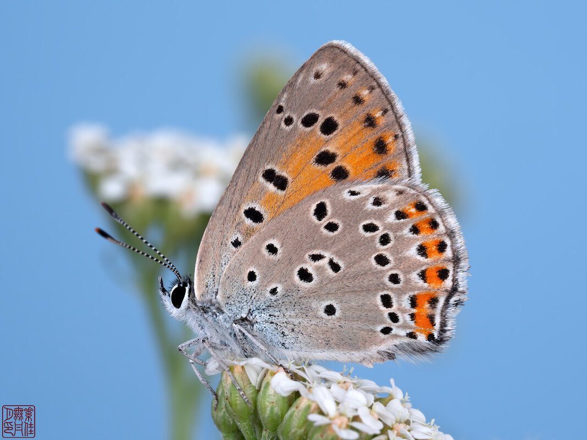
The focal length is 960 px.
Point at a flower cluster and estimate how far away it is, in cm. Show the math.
Position in the image: (157, 166)
Edges: (71, 154), (231, 174)
Size in pixels = √((231 − 71)² + (174 − 154)²) = 161 px
True size ≈ 1.2 cm
Distance from the camera = focal length × true size ÷ size in pixels = 960 × 1.2 ÷ 161 = 7.2 cm
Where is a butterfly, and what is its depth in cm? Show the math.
Position in the image: (324, 234)
Edges: (244, 396), (385, 79)
Size in pixels = √((385 − 244)² + (396 − 79)²) = 347 px
True size ≈ 1.9 cm
Distance from the camera = focal length × true size ÷ size in pixels = 960 × 1.9 ÷ 347 = 5.3 cm
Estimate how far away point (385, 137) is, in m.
0.052
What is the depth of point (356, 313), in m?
0.053
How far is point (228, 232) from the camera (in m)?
0.054
